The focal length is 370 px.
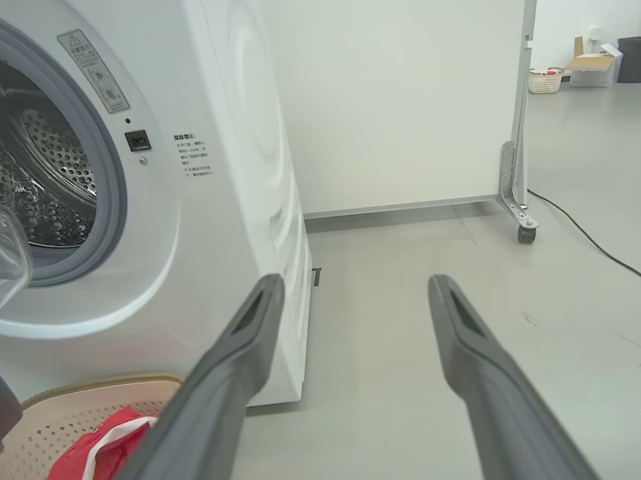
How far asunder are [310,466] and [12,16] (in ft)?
2.01

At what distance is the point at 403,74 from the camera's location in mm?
913

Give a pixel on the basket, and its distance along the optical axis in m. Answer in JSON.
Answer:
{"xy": [30, 451], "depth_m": 0.520}

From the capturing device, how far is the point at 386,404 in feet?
1.93

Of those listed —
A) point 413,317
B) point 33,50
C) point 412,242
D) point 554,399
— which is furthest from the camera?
point 412,242

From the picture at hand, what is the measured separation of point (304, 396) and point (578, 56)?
3389 millimetres

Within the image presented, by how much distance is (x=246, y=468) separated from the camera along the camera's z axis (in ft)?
1.74

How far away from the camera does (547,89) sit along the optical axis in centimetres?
271.2

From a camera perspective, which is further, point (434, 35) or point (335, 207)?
point (335, 207)

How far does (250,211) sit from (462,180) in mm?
791

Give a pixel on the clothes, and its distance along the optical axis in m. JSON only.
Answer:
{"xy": [78, 470], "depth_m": 0.443}

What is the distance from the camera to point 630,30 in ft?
8.72

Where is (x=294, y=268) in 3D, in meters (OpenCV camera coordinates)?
(-0.050, 0.053, 0.699)

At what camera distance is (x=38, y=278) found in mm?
490

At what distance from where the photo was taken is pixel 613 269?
0.78 meters

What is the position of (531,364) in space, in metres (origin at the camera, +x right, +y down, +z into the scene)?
(0.352, 0.210, 0.602)

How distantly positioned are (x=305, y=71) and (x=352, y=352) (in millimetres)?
668

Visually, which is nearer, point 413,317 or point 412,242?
point 413,317

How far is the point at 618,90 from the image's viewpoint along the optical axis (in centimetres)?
241.2
